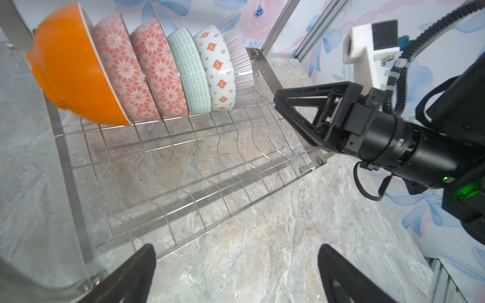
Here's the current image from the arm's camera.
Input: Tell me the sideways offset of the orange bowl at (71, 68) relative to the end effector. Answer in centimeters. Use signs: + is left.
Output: 14.5
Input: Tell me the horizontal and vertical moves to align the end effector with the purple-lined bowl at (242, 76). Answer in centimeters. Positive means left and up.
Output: [-0.9, 7.3]
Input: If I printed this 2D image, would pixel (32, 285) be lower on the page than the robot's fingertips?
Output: yes
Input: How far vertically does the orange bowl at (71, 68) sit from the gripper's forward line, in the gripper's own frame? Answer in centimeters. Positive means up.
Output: 8.5
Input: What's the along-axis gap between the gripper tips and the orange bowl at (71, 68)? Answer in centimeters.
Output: 10.5
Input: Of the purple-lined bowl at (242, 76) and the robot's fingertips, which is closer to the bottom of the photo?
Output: the robot's fingertips
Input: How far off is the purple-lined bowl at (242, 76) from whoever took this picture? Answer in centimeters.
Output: 25.0
